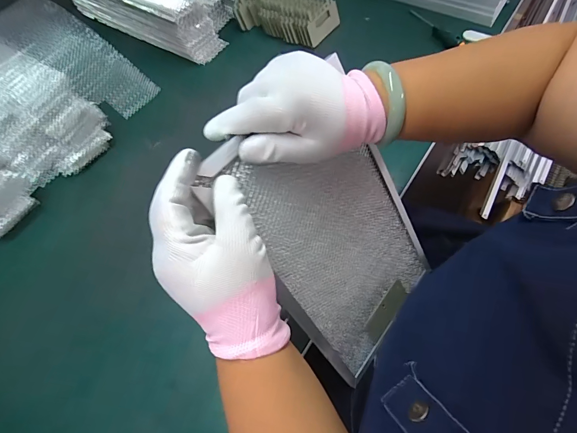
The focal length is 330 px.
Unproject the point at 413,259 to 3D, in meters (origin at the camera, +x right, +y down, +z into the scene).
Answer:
(0.182, 0.062, 0.463)

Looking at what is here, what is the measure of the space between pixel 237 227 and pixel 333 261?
0.162 m

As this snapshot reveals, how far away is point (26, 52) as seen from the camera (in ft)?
1.630

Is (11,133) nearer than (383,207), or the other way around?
(383,207)

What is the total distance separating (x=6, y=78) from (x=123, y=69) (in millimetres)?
153

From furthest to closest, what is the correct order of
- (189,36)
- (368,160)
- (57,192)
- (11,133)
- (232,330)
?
(189,36) > (57,192) > (11,133) > (368,160) > (232,330)

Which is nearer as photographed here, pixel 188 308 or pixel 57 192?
pixel 188 308

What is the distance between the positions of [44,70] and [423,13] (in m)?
0.622

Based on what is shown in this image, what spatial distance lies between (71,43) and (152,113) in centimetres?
13.0

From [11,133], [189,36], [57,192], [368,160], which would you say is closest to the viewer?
[368,160]

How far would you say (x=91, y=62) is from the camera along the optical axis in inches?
19.11

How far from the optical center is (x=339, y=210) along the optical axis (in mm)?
361

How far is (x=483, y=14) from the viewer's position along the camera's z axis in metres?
0.551

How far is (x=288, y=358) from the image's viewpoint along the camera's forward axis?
0.847 ft

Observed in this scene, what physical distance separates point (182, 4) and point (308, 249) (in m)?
0.455

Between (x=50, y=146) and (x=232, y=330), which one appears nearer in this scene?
(x=232, y=330)

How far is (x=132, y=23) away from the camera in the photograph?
634 mm

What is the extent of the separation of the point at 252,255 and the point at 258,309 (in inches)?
1.45

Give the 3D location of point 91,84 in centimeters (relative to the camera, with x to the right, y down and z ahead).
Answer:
(-27.0, -18.3, 48.3)

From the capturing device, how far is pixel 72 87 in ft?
1.600

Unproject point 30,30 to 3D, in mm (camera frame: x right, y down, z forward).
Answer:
(-372, -269, 513)

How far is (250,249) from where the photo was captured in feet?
0.752

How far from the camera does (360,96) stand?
274 mm
